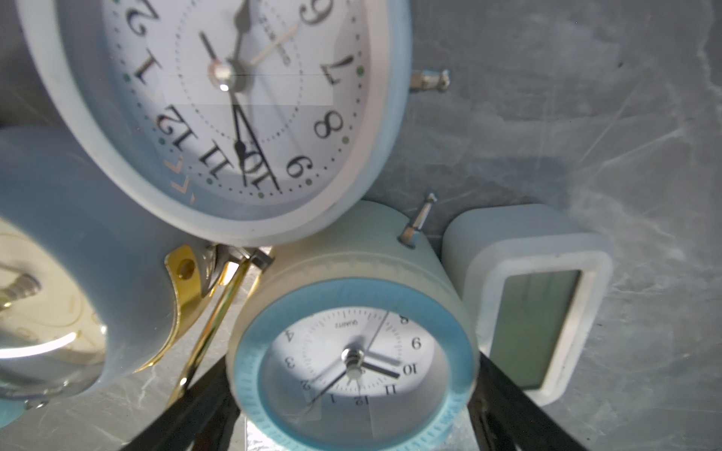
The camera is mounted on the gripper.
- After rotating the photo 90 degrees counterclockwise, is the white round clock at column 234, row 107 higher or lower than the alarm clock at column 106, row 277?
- Higher
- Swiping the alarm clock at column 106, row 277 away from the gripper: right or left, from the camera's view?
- Left
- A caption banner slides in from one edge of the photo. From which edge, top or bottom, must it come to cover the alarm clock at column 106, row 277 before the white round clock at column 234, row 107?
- Bottom
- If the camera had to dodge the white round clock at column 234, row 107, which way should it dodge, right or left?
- Right
